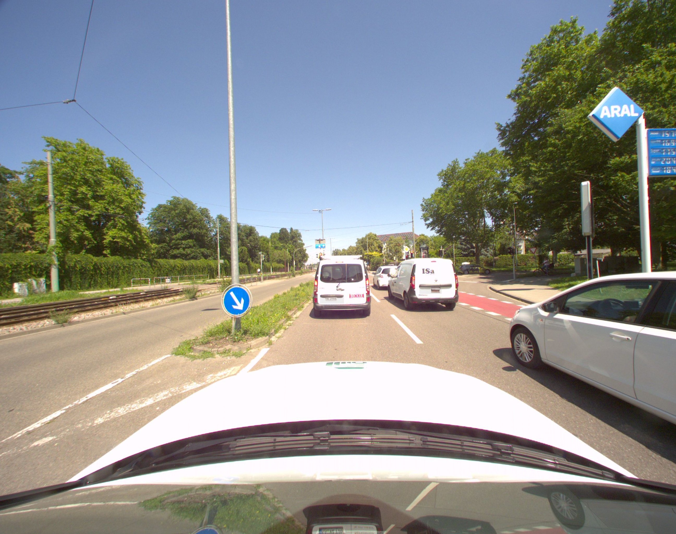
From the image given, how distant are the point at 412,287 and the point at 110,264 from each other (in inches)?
1128

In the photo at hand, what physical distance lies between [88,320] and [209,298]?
6.06 m

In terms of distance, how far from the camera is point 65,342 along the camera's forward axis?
5874 mm

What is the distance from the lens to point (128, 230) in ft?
85.8

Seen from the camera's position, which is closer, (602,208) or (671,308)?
(671,308)

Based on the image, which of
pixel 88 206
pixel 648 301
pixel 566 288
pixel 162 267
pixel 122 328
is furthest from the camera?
pixel 162 267

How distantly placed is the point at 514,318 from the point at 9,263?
27427mm

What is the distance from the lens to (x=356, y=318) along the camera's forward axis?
7.48 m

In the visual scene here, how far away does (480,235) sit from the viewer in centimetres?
4001

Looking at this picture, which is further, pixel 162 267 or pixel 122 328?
pixel 162 267

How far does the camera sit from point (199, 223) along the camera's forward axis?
43.1 metres

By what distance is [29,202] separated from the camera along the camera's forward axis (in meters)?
28.7

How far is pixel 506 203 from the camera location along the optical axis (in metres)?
36.4

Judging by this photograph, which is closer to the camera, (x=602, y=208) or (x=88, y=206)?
(x=602, y=208)

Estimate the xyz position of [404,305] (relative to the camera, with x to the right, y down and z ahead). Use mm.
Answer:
(2229, 1432, 9160)

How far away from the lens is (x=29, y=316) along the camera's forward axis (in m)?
10.1

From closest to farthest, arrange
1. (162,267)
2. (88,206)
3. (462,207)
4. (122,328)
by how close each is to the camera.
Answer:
(122,328) < (88,206) < (162,267) < (462,207)

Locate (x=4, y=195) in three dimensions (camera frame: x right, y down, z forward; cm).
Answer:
(-3825, -779, 2864)

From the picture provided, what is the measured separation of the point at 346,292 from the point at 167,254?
170ft

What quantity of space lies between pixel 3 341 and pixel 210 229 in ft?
140

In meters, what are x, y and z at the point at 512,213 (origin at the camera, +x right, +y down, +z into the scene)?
(27.96, -8.43, 41.77)

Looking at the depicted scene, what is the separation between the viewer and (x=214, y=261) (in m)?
44.2

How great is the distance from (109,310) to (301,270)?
50.6 m
